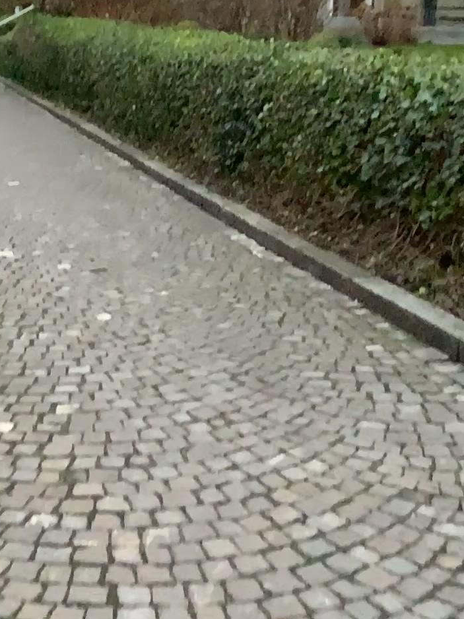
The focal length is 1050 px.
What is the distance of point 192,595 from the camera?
274 cm

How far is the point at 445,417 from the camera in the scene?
13.1ft

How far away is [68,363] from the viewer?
14.7 feet

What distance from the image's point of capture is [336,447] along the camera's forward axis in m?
3.71

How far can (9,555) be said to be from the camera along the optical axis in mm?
2893

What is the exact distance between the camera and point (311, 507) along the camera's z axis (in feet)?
10.7

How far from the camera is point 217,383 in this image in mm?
4304

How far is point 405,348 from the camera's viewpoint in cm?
479
